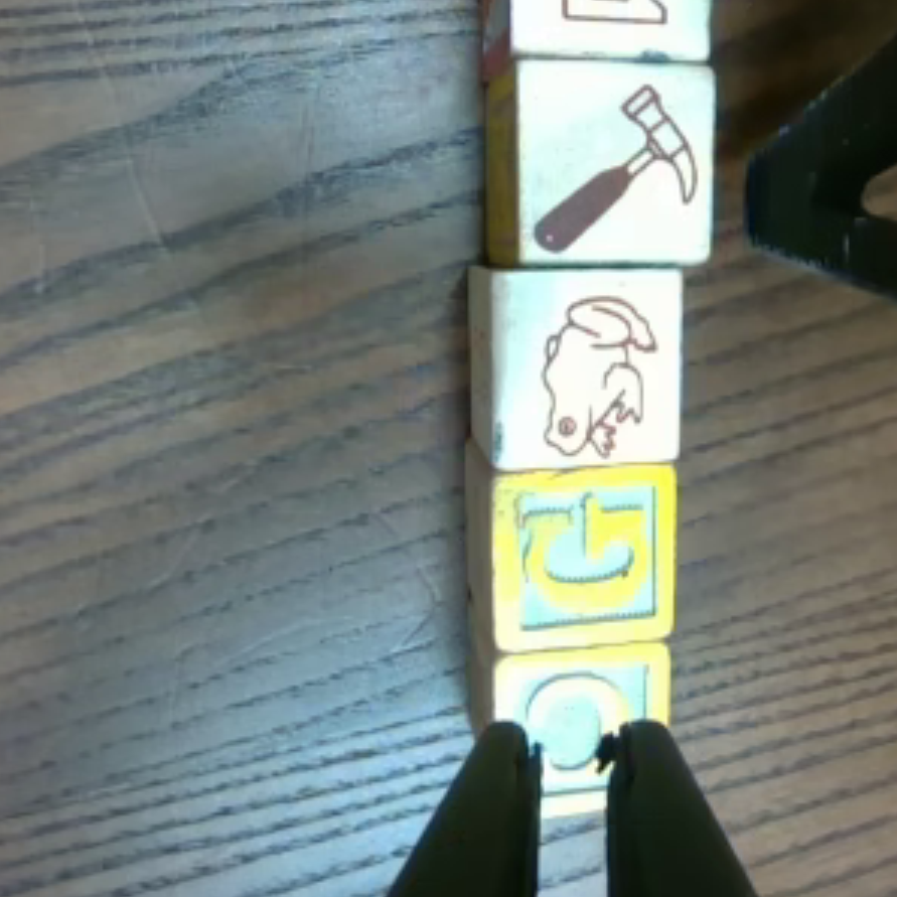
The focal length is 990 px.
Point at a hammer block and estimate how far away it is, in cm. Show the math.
Pixel: (599, 125)
Edges: (601, 61), (601, 264)
Size in pixels = 264 - 61 = 203 px
Physical size ≈ 2.8 cm
Distance from the camera = focal length × physical size / size in pixels = 990 × 2.8 / 203 = 13.7 cm
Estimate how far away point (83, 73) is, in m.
0.152
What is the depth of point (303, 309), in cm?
16.5
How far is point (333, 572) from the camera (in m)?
0.175
